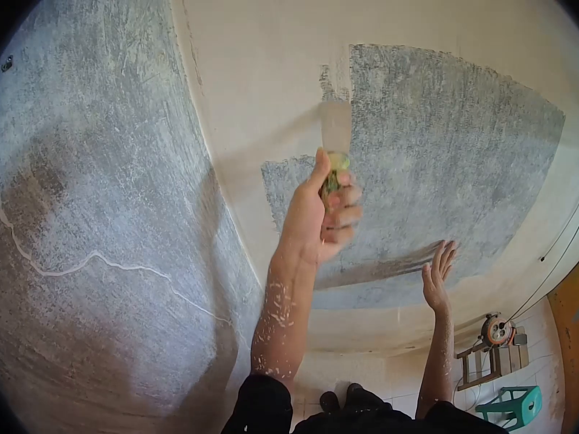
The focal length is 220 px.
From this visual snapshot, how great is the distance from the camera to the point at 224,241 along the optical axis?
403mm

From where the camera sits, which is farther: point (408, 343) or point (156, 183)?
point (408, 343)

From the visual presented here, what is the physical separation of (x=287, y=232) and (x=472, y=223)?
423 mm

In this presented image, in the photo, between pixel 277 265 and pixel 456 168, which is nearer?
pixel 277 265

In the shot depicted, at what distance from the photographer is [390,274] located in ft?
1.725

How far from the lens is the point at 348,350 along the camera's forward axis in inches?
44.81

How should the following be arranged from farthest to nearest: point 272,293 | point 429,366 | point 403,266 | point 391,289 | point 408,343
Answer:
point 408,343, point 391,289, point 403,266, point 429,366, point 272,293

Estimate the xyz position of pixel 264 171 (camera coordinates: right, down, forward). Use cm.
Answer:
(-4.0, -7.4, 35.5)

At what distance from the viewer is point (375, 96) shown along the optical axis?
250mm

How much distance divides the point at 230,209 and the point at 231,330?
0.827 feet

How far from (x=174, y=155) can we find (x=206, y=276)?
0.642 ft

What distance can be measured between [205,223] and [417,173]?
35.3cm

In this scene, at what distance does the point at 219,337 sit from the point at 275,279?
21.8cm

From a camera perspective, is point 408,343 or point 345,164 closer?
point 345,164

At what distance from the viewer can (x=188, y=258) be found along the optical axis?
0.955 ft

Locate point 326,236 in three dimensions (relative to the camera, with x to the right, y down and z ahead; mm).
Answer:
(40, 21, 244)

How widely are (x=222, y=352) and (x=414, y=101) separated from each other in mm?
536

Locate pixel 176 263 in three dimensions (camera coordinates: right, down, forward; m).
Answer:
(-0.149, 0.060, 0.263)

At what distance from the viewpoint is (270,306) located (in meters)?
0.278

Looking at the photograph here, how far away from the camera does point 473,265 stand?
1.547 feet

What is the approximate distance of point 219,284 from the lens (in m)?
0.379

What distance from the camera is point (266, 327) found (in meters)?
0.286

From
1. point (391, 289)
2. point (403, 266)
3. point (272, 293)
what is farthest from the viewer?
point (391, 289)
